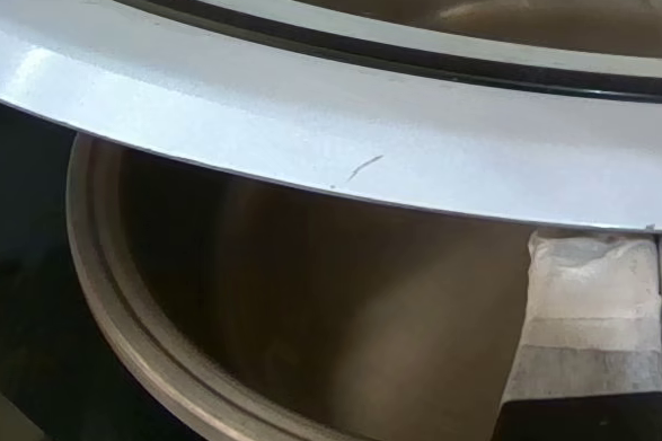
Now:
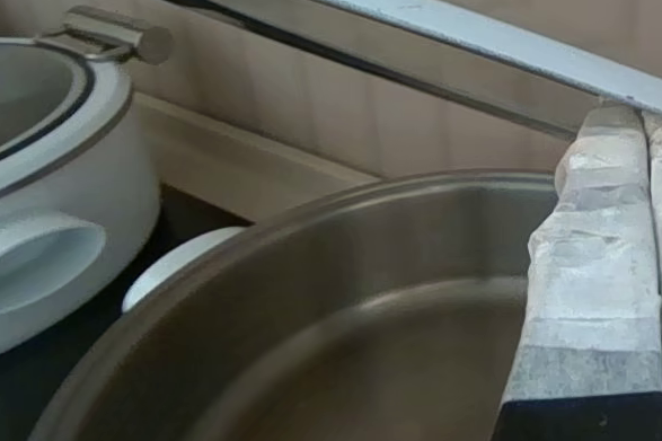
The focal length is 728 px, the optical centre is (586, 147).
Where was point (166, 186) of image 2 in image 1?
out of view
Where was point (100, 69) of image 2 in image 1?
out of view
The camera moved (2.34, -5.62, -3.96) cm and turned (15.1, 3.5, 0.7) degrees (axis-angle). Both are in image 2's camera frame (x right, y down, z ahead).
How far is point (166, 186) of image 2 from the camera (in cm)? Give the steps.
Same point in image 1: out of view, so can't triangulate
Depth by eye ≈ 63.4 cm
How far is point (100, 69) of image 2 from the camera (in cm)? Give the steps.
Same point in image 1: out of view, so can't triangulate
Depth by eye ≈ 55.9 cm
